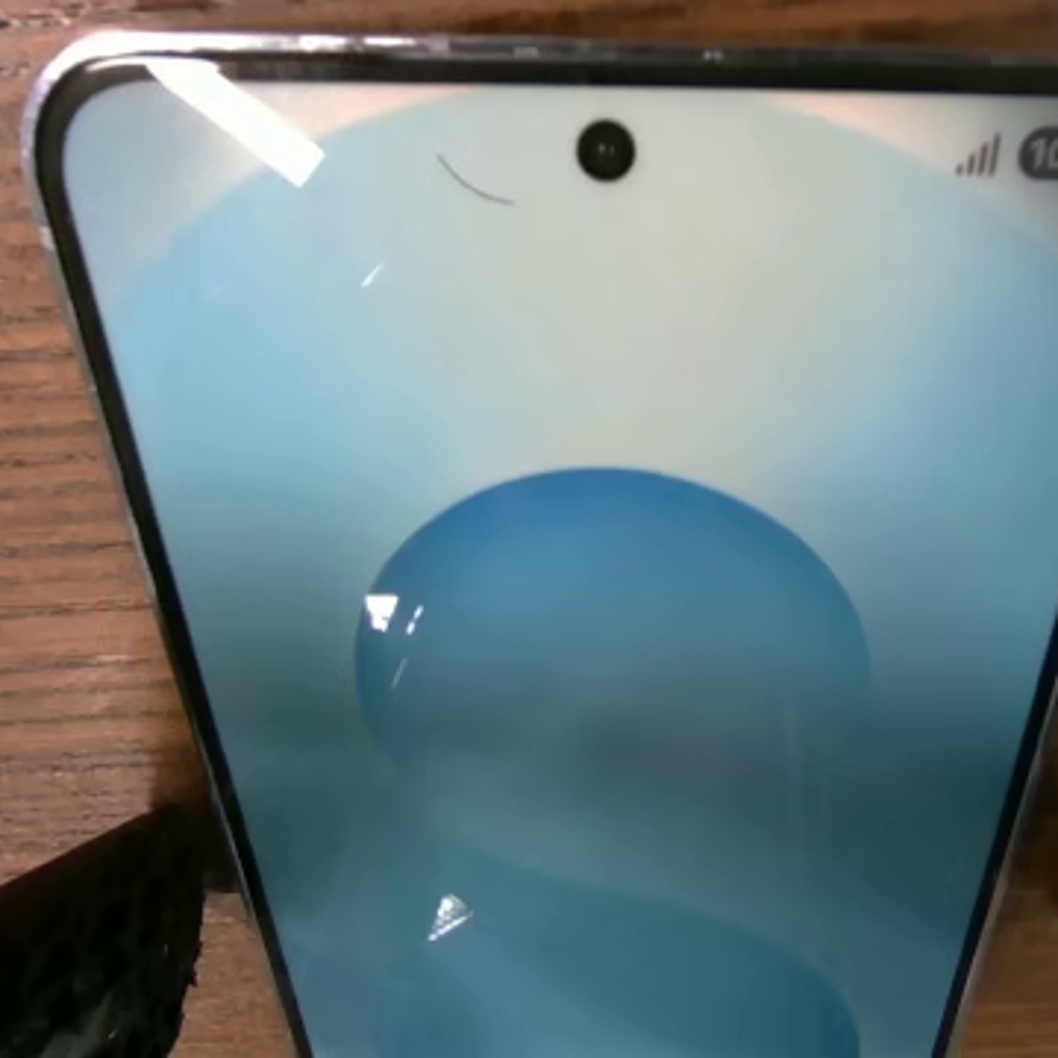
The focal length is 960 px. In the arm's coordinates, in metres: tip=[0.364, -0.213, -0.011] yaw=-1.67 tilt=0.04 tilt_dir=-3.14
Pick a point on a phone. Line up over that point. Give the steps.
Phone: at (636, 530)
Where the gripper would land: (653, 868)
Error right in the image ≈ -0.001 m
Error up in the image ≈ 0.040 m
Image right, in the arm's axes = (cos(yaw), sin(yaw)) = (cos(-1.67), sin(-1.67)) = (-0.099, -0.995)
Image up, in the arm's axes = (-sin(yaw), cos(yaw)) = (0.995, -0.099)
Move = error right × image right + error up × image up = -0.001 × (-0.099, -0.995) + 0.040 × (0.995, -0.099) = (0.040, -0.003) m
New position = tip + move = (0.364, -0.213) + (0.040, -0.003) = (0.404, -0.216) m
Distance to move = √(0.040² + (-0.003)²) = 0.040 m
Already lined up (within 0.02 m)? 0.040 ≥ 0.02, so no
